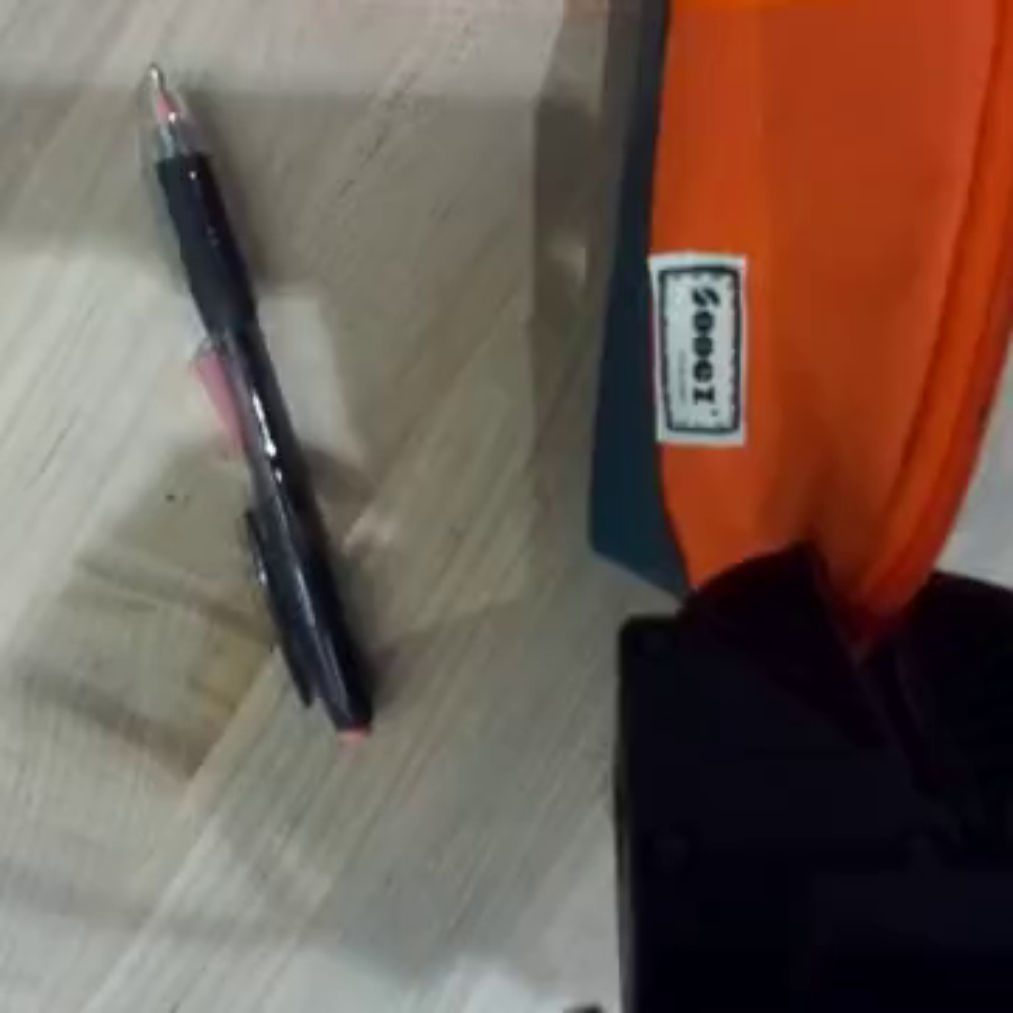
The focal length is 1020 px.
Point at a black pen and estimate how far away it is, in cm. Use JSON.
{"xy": [257, 448], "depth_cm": 22.0}
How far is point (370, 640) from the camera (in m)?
0.242
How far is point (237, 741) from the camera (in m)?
0.237
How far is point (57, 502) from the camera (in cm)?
21.7
